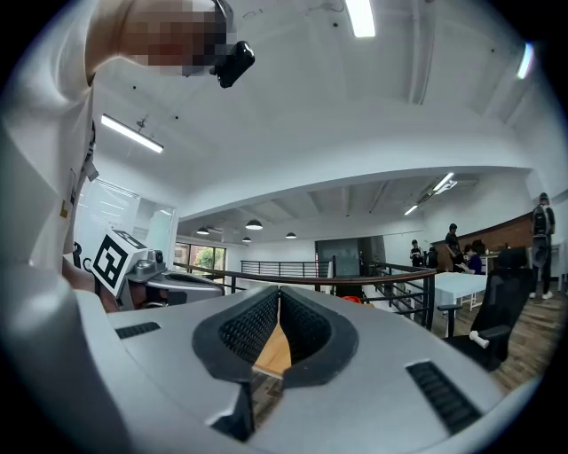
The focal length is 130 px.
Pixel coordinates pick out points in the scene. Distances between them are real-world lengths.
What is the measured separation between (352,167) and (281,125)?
164.5cm

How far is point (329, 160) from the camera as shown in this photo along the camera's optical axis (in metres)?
1.683

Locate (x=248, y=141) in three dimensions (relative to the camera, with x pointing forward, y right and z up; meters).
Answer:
(2.562, -0.698, 1.725)

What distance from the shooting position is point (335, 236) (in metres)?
6.918

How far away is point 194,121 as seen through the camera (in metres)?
2.046

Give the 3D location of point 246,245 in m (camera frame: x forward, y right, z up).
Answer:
(8.941, -2.369, -1.568)

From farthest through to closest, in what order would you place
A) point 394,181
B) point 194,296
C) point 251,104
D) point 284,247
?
point 284,247 → point 394,181 → point 251,104 → point 194,296

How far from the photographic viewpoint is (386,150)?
4.466ft

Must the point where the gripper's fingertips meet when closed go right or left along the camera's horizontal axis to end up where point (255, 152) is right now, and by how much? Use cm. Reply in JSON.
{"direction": "left", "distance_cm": 48.4}

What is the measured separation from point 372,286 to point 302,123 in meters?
5.233

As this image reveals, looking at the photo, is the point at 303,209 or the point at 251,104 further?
the point at 303,209

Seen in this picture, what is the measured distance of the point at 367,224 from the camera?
6332mm

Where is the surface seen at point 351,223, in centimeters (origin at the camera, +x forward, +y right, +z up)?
(669.0, 380.4, -8.5)

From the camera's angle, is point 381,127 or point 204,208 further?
point 204,208

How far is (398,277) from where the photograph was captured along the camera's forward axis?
1.075 meters

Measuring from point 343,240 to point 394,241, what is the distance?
106.25 inches

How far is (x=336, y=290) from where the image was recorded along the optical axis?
568.3cm

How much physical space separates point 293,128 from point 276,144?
0.435 m

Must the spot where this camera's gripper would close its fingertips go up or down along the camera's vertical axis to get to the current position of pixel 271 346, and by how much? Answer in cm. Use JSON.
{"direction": "down", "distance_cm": 63.7}

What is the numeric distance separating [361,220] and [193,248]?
9.292 meters

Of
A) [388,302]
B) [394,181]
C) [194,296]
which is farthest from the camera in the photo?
[394,181]

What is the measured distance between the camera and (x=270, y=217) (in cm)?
738.0

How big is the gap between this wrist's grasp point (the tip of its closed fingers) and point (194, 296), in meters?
0.139

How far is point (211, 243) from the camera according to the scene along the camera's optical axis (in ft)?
22.451

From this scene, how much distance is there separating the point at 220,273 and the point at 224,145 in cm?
275.2

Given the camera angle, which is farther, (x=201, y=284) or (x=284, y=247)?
(x=284, y=247)

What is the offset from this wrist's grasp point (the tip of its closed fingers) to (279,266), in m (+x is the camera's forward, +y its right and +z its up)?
(7.676, -0.100, -2.593)
